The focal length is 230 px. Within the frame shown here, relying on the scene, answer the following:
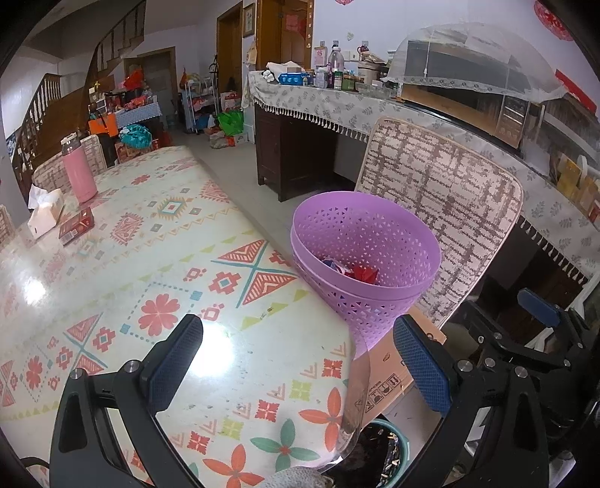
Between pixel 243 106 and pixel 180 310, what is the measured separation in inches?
71.53

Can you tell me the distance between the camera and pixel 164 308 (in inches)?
8.58

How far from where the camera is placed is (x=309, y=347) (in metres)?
0.199

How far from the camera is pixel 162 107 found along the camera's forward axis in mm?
3393

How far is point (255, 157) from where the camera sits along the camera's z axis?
2446 mm

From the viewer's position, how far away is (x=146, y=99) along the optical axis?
1.970 metres

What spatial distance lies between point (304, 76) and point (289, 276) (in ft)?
4.295

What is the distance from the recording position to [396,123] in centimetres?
47.2

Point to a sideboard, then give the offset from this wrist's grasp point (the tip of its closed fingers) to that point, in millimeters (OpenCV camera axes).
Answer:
(338, 109), offset (183, -686, 789)

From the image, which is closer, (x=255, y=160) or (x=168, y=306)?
(x=168, y=306)

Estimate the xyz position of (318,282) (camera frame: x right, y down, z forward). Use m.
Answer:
(0.022, 0.037, 0.254)

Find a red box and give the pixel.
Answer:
[77, 225]

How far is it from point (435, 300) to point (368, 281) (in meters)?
0.257

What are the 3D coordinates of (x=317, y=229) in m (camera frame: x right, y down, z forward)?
(0.032, -0.034, 0.388)

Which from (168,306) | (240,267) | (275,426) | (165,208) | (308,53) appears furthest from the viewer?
(308,53)

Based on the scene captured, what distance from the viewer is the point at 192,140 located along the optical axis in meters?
3.101

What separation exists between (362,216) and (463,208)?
0.807 feet

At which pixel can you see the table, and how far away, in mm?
[131, 263], 262 mm

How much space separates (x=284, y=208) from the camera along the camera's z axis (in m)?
1.696

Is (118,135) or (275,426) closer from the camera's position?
(275,426)

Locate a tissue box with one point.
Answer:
[45,214]

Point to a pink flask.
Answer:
(77, 169)
